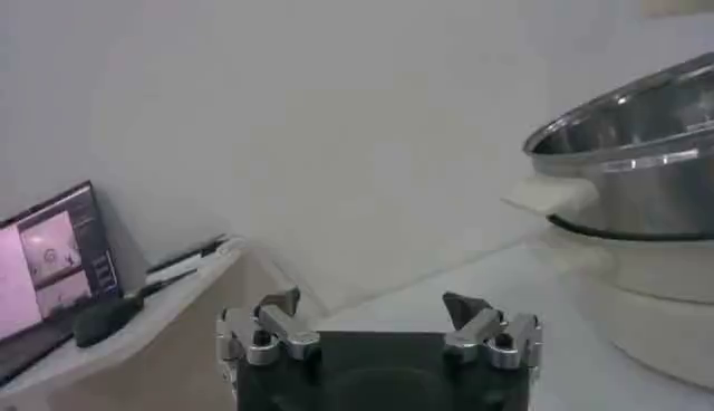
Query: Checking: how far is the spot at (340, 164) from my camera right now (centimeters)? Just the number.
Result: 69
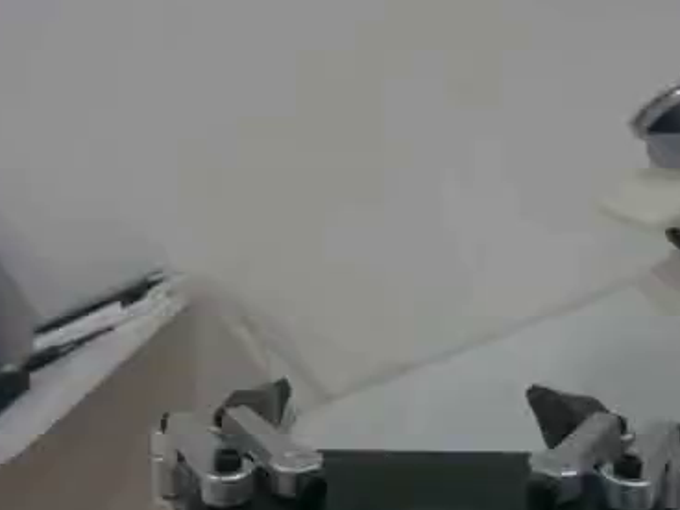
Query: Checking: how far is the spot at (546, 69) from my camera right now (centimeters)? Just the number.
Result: 63
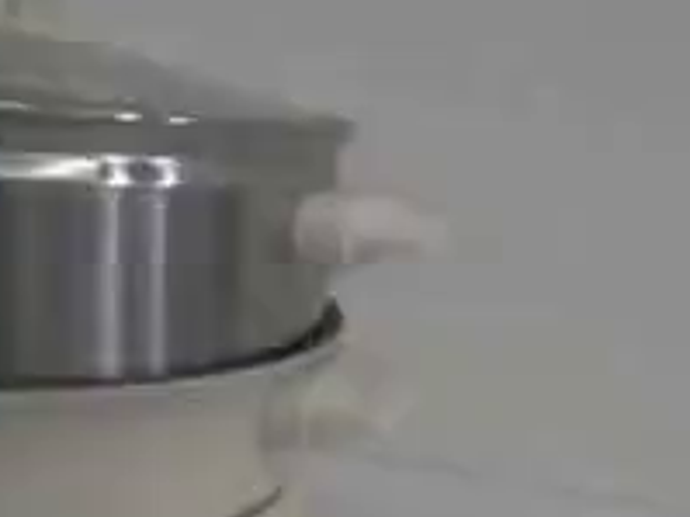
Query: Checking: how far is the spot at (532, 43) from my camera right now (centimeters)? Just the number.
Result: 67
